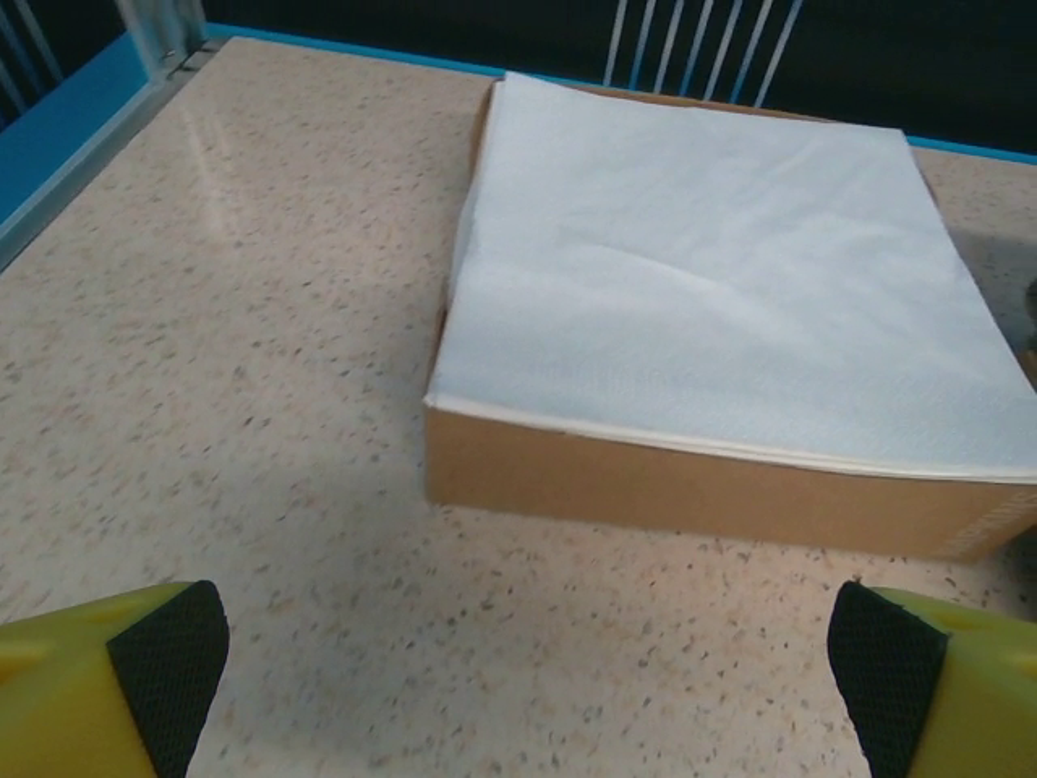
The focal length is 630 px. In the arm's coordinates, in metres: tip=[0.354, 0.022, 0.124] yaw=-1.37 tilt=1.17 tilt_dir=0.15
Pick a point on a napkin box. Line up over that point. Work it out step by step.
Napkin box: pixel (713, 487)
Where the gripper would land: (483, 757)
Error right in the picture ≈ 0.068 m
Error up in the picture ≈ 0.071 m
Picture right, in the arm's axes = (cos(yaw), sin(yaw)) = (cos(-1.37), sin(-1.37)) = (0.199, -0.980)
Picture up, in the arm's axes = (-sin(yaw), cos(yaw)) = (0.980, 0.199)
Move = error right · picture right + error up · picture up = 0.068 · (0.199, -0.980) + 0.071 · (0.980, 0.199) = (0.083, -0.053) m
Goal = tip + move = (0.354, 0.022) + (0.083, -0.053) = (0.437, -0.031) m
Length of the move = √(0.083² + (-0.053)²) = 0.098 m
Lined up before the move (within 0.02 m)? 0.098 ≥ 0.02, so no
